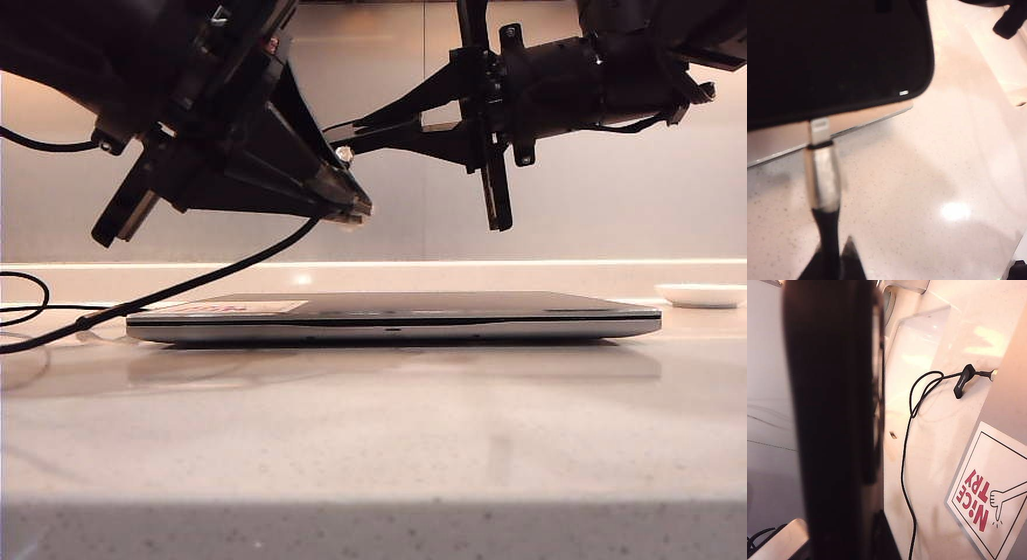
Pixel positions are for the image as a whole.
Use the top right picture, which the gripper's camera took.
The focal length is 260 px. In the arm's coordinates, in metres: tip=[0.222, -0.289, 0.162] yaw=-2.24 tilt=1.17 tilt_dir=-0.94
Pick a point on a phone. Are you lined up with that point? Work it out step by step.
Phone: at (795, 55)
Going straight down, the gripper lands at: (766, 271)
Offset right in the picture ≈ -0.040 m (measured in the arm's xy plane; from this camera angle, the point appears right of the landing spot)
Offset up in the picture ≈ 0.031 m
Picture right, in the arm's axes = (cos(yaw), sin(yaw)) = (cos(-2.24), sin(-2.24)) = (-0.620, -0.784)
Picture up, in the arm's axes = (-sin(yaw), cos(yaw)) = (0.784, -0.620)
Move = offset right · picture right + offset up · picture up = -0.040 · (-0.620, -0.784) + 0.031 · (0.784, -0.620) = (0.049, 0.012) m
Target = tip + move = (0.222, -0.289) + (0.049, 0.012) = (0.271, -0.277) m
Length of the move = √(0.049² + 0.012²) = 0.050 m
Lined up (within 0.02 m)? 0.050 ≥ 0.02, so no
